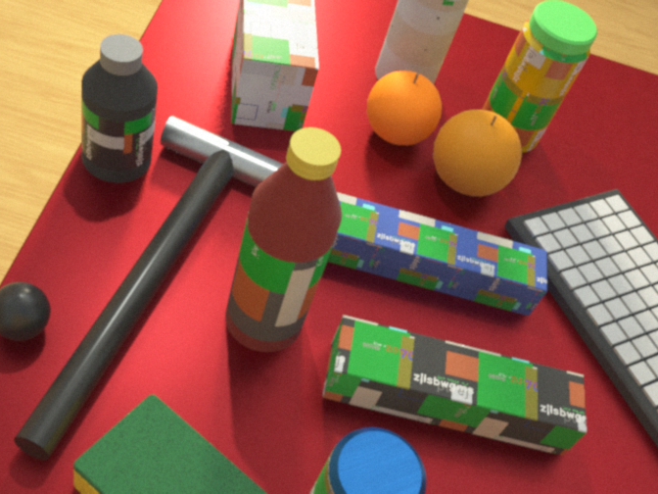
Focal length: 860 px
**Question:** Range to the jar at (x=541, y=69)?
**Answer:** That's 73.9 centimetres.

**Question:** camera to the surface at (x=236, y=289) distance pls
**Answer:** About 59.9 centimetres.

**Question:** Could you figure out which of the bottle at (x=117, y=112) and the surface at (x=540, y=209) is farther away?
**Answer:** The surface at (x=540, y=209) is the farther one.

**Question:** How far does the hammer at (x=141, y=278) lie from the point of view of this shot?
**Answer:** I'd estimate 61.5 centimetres.

